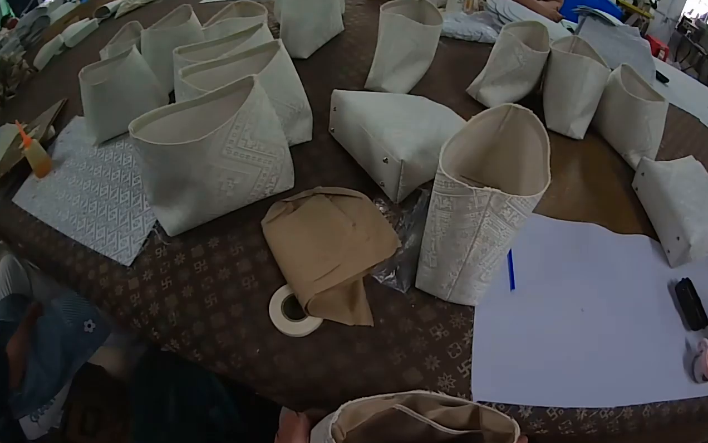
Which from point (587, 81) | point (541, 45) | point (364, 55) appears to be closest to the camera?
point (587, 81)

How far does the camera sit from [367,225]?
0.473m

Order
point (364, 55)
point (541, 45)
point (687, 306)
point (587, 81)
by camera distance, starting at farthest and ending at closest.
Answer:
point (364, 55), point (541, 45), point (587, 81), point (687, 306)

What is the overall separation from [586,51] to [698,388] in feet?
2.692

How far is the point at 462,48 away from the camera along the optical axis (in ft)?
3.161

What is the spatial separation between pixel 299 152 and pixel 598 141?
0.705m

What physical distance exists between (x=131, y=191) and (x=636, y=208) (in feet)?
3.542

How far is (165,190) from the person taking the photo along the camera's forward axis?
18.67 inches

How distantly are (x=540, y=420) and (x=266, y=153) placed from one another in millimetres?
543

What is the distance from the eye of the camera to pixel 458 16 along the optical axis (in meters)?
1.022

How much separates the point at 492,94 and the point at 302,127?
0.451 meters

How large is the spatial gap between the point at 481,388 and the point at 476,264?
16.9cm

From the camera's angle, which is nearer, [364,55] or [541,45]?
[541,45]

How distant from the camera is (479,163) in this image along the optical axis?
54.6 centimetres

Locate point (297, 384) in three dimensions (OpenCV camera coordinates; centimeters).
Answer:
(-8.1, 21.4, 41.5)

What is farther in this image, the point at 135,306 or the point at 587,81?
the point at 587,81

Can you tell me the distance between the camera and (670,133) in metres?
0.742

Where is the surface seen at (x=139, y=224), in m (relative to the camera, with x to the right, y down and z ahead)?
(-0.405, 0.004, 0.550)

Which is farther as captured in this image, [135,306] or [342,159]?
[342,159]

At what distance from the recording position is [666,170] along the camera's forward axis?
0.486 meters

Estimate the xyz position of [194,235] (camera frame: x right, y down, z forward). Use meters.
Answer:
(-0.271, 0.022, 0.533)

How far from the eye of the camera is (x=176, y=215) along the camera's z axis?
49.9 centimetres

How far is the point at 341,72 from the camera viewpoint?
824 millimetres
